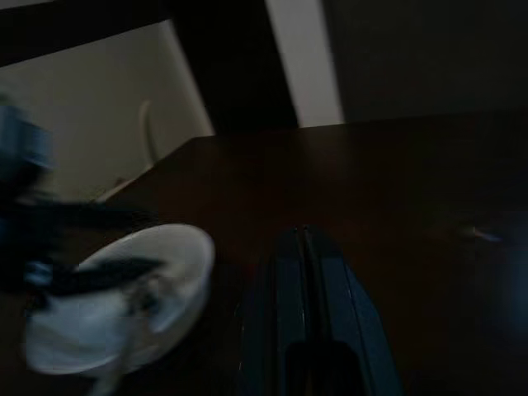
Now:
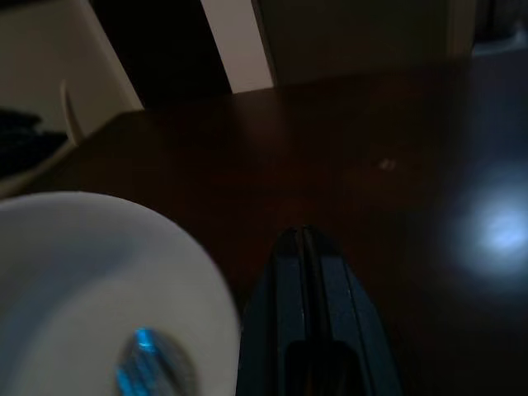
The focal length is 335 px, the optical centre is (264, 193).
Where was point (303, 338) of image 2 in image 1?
on the gripper
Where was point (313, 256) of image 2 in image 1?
on the gripper
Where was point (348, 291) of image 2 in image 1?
on the gripper
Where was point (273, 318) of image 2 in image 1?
on the gripper
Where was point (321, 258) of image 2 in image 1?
on the gripper
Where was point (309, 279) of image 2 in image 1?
on the gripper
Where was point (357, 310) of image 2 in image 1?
on the gripper
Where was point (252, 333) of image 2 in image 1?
on the gripper
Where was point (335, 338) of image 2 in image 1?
on the gripper
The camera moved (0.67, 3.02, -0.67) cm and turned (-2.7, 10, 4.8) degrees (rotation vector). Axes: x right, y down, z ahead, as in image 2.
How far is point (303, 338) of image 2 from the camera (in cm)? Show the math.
In image 1: it moves with the camera, so can't triangulate
Depth ≈ 6.6 cm
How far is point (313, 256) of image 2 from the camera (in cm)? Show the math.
In image 1: it moves with the camera, so can't triangulate
Depth ≈ 8.4 cm
